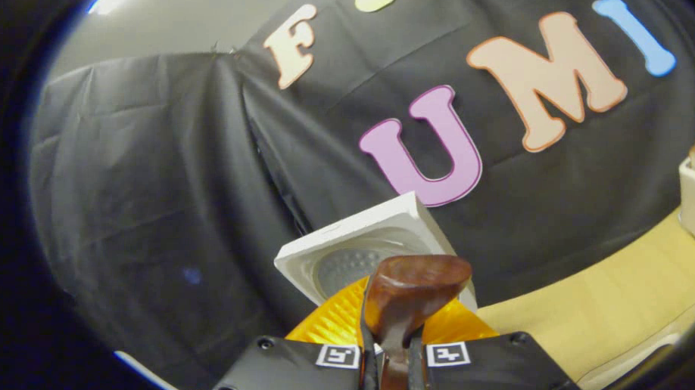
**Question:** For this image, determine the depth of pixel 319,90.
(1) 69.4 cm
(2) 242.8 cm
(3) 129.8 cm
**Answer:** (1) 69.4 cm

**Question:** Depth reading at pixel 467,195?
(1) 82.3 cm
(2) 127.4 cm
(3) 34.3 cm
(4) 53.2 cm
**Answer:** (4) 53.2 cm

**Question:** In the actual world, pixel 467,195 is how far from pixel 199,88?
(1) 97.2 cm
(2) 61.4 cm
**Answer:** (1) 97.2 cm

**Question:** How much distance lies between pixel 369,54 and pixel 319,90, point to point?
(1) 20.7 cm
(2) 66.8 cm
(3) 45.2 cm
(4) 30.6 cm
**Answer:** (1) 20.7 cm

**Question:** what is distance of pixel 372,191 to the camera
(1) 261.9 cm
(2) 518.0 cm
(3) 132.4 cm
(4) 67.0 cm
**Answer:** (4) 67.0 cm

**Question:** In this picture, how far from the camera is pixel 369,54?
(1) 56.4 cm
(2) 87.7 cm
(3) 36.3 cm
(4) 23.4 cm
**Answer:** (1) 56.4 cm

